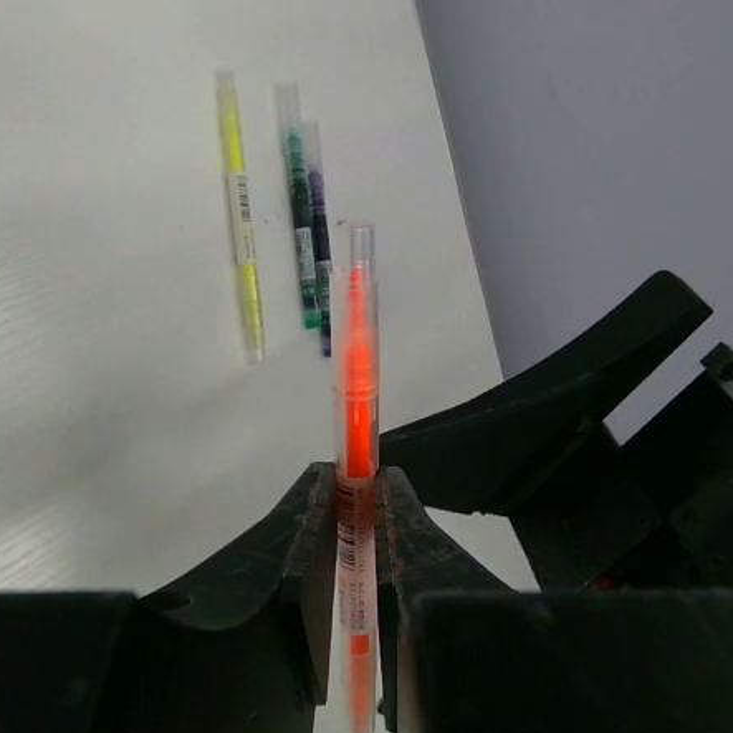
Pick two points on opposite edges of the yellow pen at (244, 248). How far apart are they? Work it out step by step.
True span ≈ 15.4 cm
Edge pixels: (223, 71), (258, 362)
Apparent span = √((258 - 223)² + (362 - 71)²) = 293 px
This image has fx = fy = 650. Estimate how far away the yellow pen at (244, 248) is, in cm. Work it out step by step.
Distance = focal length · true span / apparent span = 650 · 15.4 / 293 = 34.2 cm
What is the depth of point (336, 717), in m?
0.398
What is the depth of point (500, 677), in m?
0.031
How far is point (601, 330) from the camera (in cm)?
20.2
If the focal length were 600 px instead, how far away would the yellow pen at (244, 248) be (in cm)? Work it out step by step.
Distance = focal length · true span / apparent span = 600 · 15.4 / 293 = 31.5 cm
